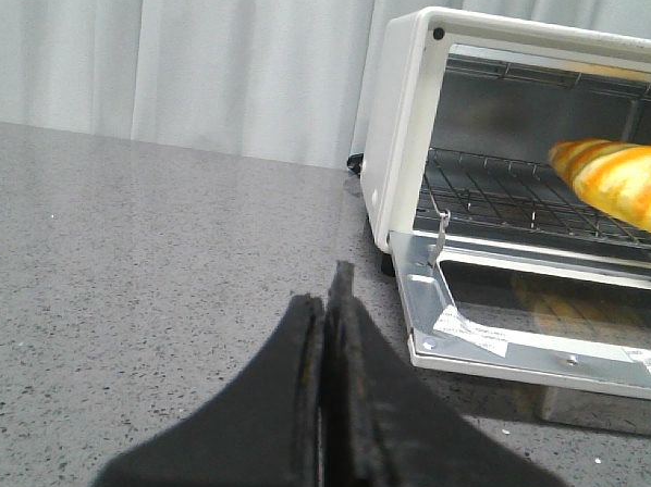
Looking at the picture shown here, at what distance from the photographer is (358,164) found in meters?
0.763

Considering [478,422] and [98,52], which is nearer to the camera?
[478,422]

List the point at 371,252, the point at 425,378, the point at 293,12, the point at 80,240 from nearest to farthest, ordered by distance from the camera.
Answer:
1. the point at 425,378
2. the point at 80,240
3. the point at 371,252
4. the point at 293,12

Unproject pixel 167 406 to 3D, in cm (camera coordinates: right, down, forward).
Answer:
(-7.4, 7.6, 25.7)

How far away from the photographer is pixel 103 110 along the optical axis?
74.3cm

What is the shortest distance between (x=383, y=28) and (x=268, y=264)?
0.444 m

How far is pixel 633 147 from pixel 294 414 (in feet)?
1.350

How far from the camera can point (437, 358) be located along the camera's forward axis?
266 mm

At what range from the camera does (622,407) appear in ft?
0.909

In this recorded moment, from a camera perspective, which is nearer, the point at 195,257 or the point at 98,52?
the point at 195,257

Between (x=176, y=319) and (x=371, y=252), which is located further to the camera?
(x=371, y=252)

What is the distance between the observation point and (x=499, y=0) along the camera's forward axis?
2.298 ft

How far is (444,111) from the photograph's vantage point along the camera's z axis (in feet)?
1.984

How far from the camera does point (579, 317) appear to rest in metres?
0.408

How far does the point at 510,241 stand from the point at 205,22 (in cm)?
50.8

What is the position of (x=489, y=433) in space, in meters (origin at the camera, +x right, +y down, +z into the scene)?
(0.081, 0.094, 0.271)

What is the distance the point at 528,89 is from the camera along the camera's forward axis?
590mm

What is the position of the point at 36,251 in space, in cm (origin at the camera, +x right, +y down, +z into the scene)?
(-20.8, 0.6, 39.1)

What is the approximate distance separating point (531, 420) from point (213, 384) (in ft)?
0.545

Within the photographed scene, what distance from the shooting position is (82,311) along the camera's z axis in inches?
12.77

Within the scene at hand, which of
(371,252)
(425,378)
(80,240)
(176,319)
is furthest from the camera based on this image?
(371,252)

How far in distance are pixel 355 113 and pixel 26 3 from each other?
1.495 ft

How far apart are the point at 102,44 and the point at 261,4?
218mm
